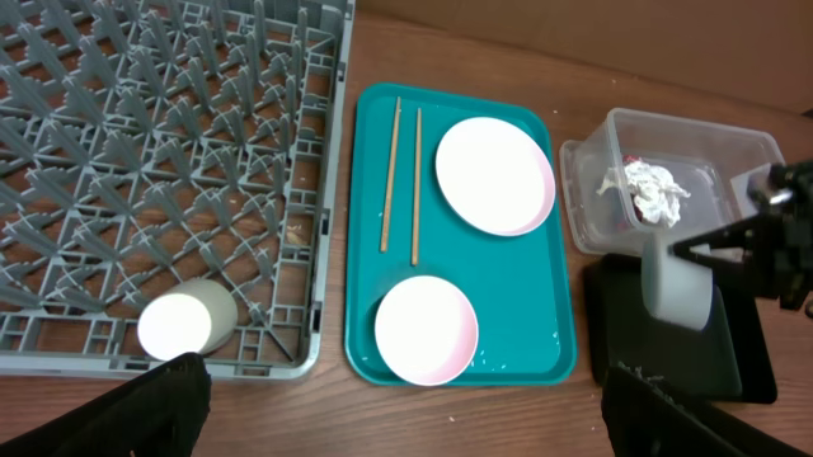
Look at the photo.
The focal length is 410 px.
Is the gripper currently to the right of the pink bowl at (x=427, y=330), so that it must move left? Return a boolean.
False

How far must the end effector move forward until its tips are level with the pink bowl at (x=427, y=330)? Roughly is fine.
31 cm

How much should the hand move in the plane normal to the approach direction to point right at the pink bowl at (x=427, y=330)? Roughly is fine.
2 cm to the right / 25 cm down

